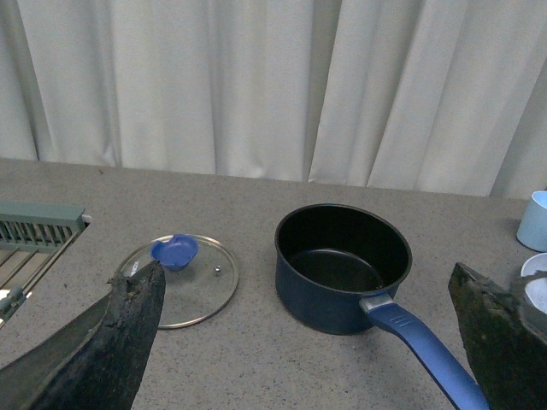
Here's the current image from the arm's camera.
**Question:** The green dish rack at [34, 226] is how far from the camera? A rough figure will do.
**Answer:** approx. 61 cm

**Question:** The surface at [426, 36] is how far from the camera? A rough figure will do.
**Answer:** approx. 54 cm

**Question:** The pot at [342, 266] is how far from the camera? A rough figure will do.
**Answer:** approx. 51 cm

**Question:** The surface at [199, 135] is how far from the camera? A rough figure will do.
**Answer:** approx. 68 cm

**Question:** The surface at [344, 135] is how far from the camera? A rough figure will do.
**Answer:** approx. 66 cm

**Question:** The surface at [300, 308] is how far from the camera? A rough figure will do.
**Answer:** approx. 41 cm

